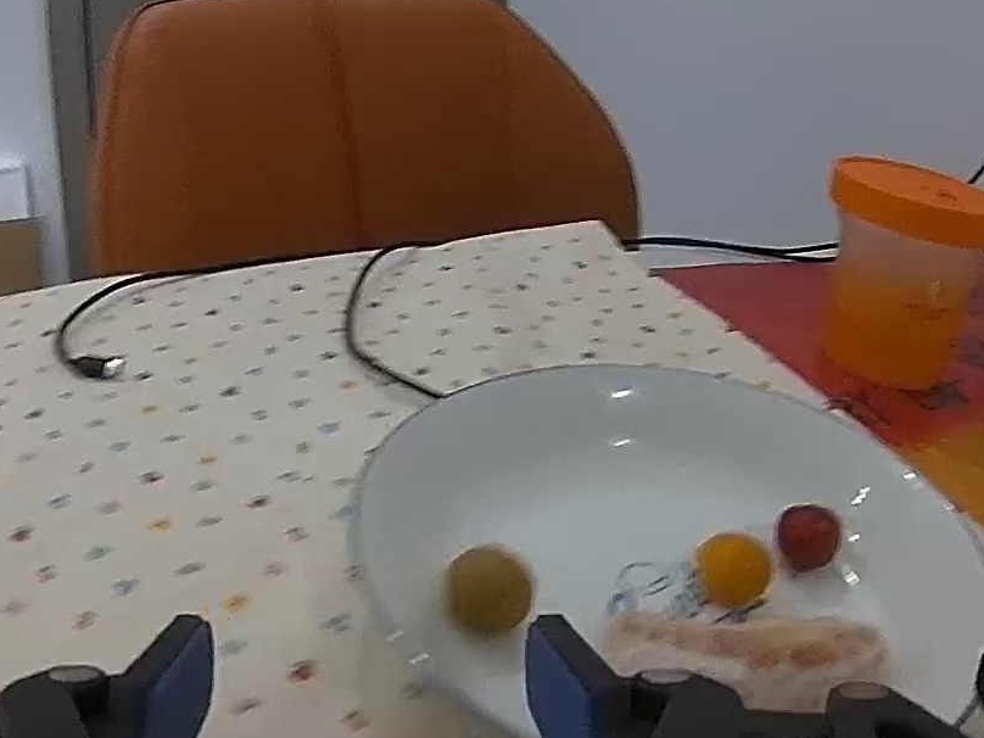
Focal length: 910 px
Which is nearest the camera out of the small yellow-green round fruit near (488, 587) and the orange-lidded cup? The small yellow-green round fruit.
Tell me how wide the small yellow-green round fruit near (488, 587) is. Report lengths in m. 0.026 m.
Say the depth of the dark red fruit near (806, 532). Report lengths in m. 0.286 m.
